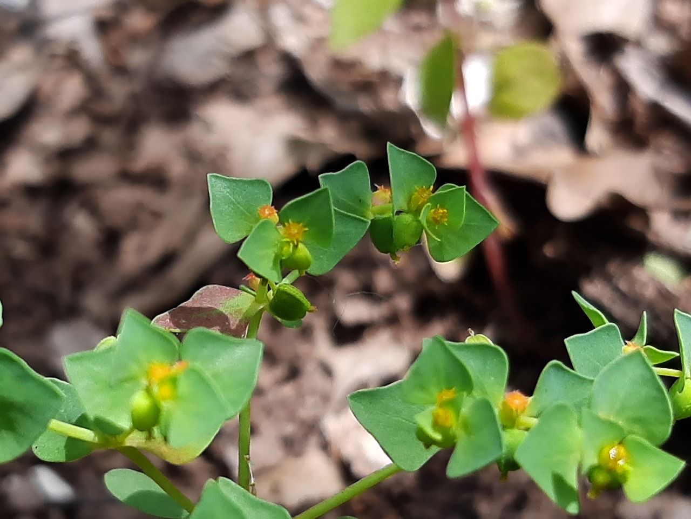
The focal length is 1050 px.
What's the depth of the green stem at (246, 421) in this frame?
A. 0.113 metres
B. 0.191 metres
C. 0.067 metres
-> C.
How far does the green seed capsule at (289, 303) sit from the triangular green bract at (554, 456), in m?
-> 0.018 metres
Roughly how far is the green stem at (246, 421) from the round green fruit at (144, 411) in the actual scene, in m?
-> 0.013 metres
